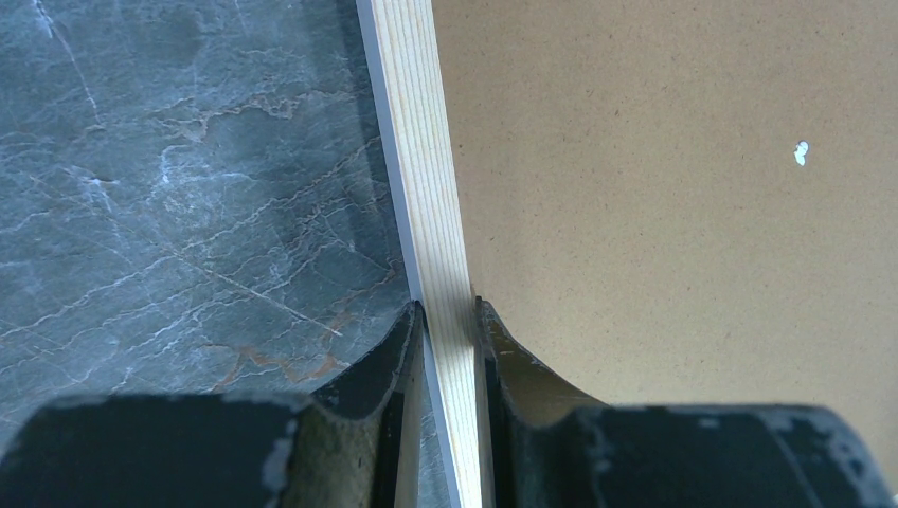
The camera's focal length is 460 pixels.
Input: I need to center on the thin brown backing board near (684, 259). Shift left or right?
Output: right
